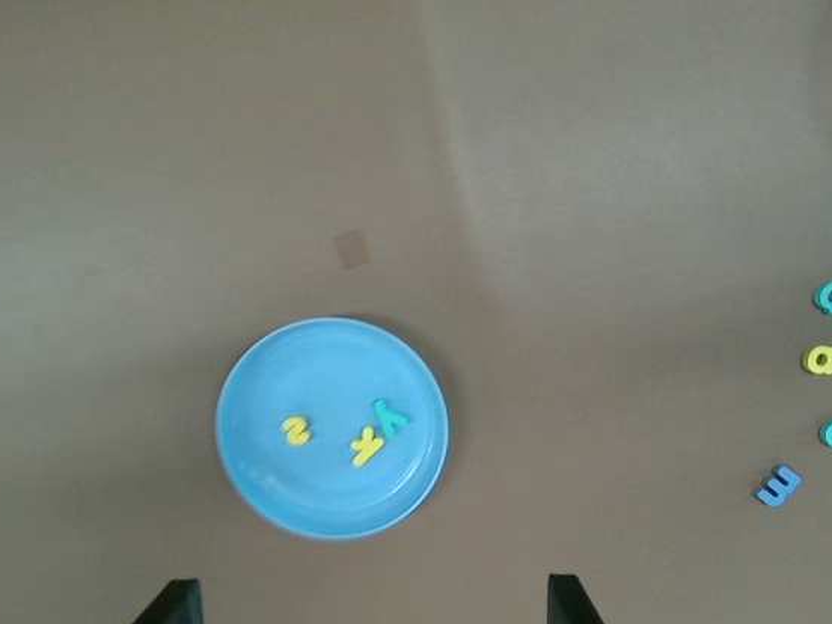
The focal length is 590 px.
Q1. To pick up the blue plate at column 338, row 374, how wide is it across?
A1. About 19.7 centimeters

